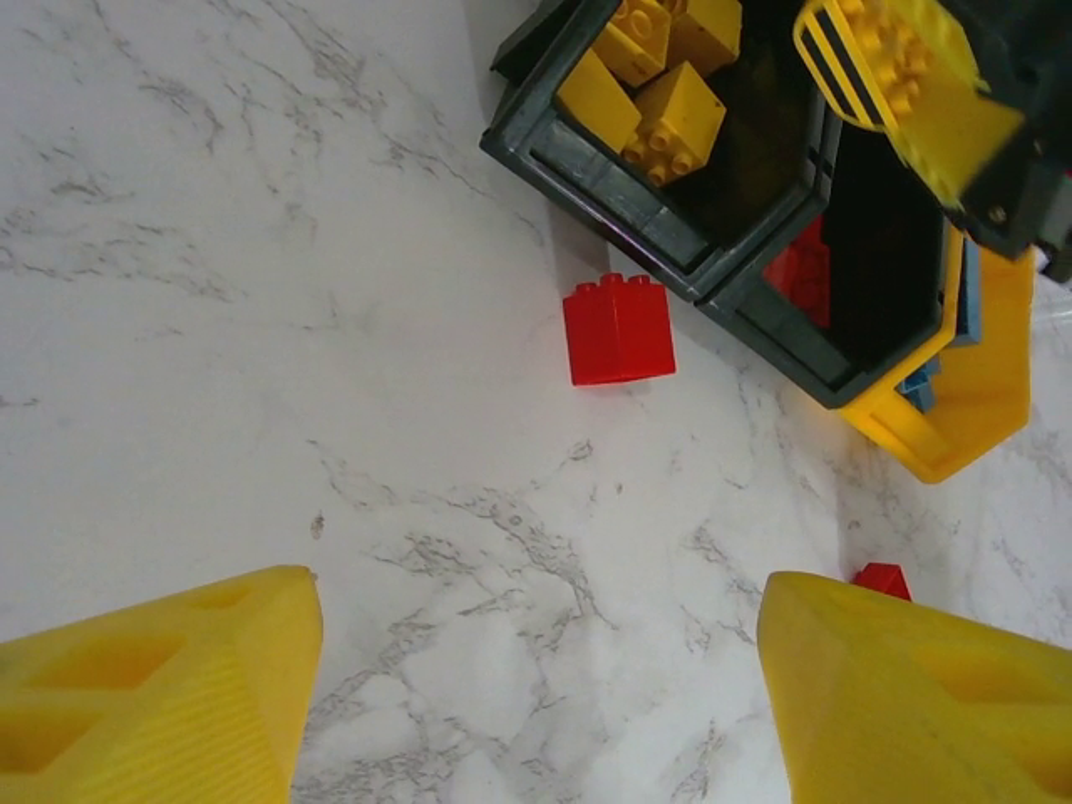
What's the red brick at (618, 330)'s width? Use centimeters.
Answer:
Roughly 4.3 centimeters.
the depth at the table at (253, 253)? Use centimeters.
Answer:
21.1 centimeters.
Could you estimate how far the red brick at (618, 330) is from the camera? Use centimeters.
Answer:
The camera is 26.1 centimeters from the red brick at (618, 330).
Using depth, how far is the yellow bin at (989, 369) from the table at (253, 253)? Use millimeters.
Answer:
434 millimeters
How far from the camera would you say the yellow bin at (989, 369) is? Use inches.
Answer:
I'd say 16.3 inches.
